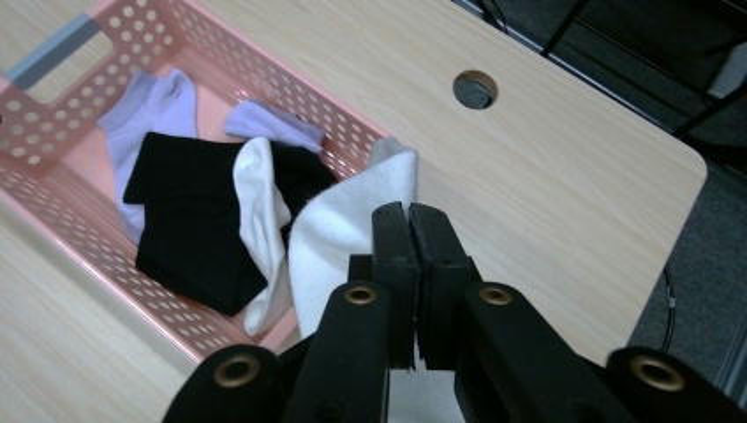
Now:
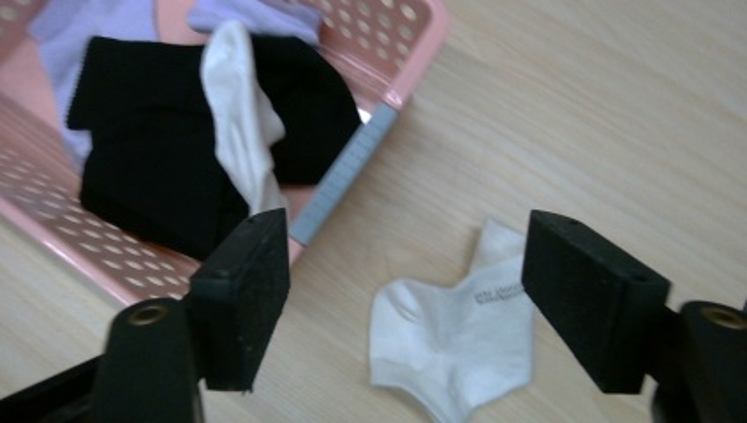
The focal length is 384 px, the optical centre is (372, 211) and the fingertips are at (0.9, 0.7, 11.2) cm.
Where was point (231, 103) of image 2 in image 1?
[255, 199]
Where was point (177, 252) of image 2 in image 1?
[203, 305]
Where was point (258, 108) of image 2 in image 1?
[275, 206]
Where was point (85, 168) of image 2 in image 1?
[141, 238]
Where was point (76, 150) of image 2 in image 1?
[129, 220]
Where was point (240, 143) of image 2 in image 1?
[261, 232]
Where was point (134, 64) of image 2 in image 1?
[179, 155]
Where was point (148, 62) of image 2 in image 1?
[190, 156]
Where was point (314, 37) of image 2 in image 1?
[317, 149]
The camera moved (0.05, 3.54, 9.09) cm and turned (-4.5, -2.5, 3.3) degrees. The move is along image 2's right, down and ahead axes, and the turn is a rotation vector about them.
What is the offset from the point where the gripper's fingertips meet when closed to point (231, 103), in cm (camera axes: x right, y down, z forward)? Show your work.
In image 1: (255, 199)
Lens distortion: small
With the camera's turn undone = (255, 199) rotated by (4.5, 2.5, -3.3) degrees = (271, 175)
Parallax in y = 175 - 103 = 72 px
Pixels from centre = 175 - 211 = -36 px
Depth = (focal length × move down - pixels from centre × move ahead) / parallax = (384 × 3.54 - (-36) × 9.09) / 72 = (1359.36 - (-327.24)) / 72 = 1686.6 / 72 = 23.4 cm
Right of the camera = (x - centre x) × depth / focal length = (231 - 372) × 23.4 / 384 = -8.6 cm
Down from the camera = (y - centre y) × depth / focal length = (103 - 211) × 23.4 / 384 = -6.6 cm
From the fingertips = (right, down, depth) - fingertips = (-8.6, -6.6, 23.4) - (0.9, 0.7, 11.2) = (-9.5, -7.3, 12.2) cm
If I closed now, would that point be between the fingertips? no
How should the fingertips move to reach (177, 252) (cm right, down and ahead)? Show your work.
In image 1: (203, 305)
Lens distortion: small
With the camera's turn undone = (203, 305) rotated by (4.5, 2.5, -3.3) degrees = (230, 281)
Parallax in x = 230 - 177 = 53 px
Pixels from centre = 230 - 372 = -142 px
Depth = (focal length × move right - pixels from centre × move ahead) / parallax = (384 × 0.05 - (-142) × 9.09) / 53 = (19.2 - (-1290.78)) / 53 = 1309.98 / 53 = 24.7 cm
Right of the camera ≈ -12.7 cm
Down from the camera ≈ 2.7 cm
From the fingertips = (right, down, depth) - fingertips = (-12.7, 2.7, 24.7) - (0.9, 0.7, 11.2) = (-13.6, 2.0, 13.5) cm
If I closed now, would that point be between the fingertips? no
